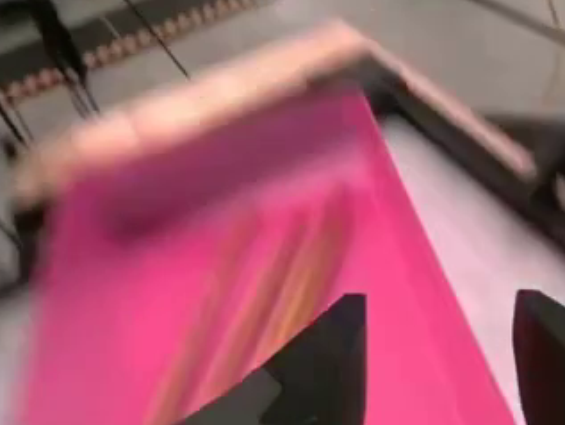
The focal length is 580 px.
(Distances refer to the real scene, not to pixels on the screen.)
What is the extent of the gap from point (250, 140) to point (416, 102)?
0.13m

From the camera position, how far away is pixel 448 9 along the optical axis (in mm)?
2307

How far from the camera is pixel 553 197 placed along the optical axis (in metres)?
0.33

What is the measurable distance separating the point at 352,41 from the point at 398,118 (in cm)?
13.5

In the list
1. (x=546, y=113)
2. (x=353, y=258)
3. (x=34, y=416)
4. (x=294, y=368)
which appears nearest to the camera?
(x=294, y=368)

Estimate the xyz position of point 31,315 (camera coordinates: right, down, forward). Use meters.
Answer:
(-0.153, 0.064, 0.385)

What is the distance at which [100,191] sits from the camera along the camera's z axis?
37.3 centimetres

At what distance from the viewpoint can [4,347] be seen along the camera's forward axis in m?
0.37

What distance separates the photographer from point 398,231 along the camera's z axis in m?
0.34

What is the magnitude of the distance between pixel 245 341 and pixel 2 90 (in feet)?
7.87

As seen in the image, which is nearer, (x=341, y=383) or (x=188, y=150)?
(x=341, y=383)

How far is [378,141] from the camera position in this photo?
1.055 ft

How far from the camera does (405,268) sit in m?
0.33

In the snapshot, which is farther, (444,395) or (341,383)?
(444,395)

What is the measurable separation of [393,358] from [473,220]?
0.347 ft

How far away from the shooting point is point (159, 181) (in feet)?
1.26

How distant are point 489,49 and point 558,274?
1943 mm

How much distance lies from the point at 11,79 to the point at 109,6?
73.9 centimetres

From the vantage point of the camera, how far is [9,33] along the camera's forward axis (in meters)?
2.84

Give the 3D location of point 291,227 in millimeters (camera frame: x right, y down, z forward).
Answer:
(7, 10, 379)

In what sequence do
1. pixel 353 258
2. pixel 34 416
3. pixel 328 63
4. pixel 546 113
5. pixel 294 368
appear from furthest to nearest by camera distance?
pixel 546 113 → pixel 328 63 → pixel 353 258 → pixel 34 416 → pixel 294 368

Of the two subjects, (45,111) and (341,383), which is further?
(45,111)

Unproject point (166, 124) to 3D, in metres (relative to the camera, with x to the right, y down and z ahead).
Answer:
(-0.094, -0.074, 0.507)
